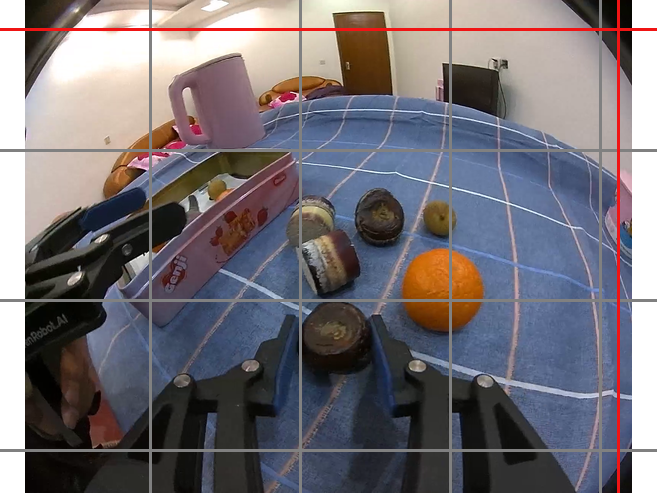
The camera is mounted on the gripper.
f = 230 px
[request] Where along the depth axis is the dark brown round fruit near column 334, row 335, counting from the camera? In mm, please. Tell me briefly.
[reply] It's about 103 mm away.
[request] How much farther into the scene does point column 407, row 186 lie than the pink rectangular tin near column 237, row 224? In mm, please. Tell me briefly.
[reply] Just about 43 mm.
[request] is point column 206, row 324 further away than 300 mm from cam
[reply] no
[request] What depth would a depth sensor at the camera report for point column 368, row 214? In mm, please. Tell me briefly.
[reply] The depth is 164 mm.
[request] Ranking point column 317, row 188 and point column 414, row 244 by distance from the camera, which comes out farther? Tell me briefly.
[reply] Point column 317, row 188 is farther.
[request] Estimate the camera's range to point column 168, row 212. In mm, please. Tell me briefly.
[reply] Maybe 92 mm.
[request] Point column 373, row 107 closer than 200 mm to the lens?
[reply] no
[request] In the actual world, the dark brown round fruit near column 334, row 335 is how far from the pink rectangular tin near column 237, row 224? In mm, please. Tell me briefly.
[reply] It comes to 129 mm.
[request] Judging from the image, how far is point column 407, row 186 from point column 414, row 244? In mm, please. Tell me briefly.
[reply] Close to 88 mm.
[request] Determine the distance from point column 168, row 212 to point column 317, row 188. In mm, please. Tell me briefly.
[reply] Approximately 170 mm.
